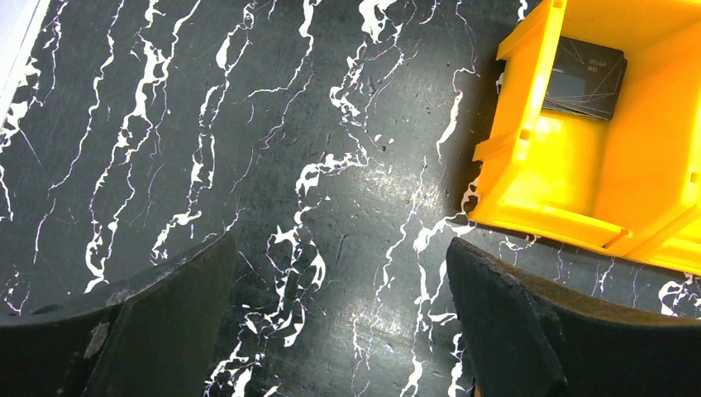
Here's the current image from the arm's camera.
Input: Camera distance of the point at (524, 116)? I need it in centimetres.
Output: The depth is 22.1 cm.
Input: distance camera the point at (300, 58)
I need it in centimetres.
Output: About 29.8 cm from the camera.
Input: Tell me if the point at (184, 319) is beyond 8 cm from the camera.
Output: yes
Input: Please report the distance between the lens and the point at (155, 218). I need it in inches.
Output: It's about 11.3 in away.
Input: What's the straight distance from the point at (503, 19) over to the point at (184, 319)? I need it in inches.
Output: They're about 13.2 in apart.
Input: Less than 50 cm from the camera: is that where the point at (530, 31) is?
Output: yes
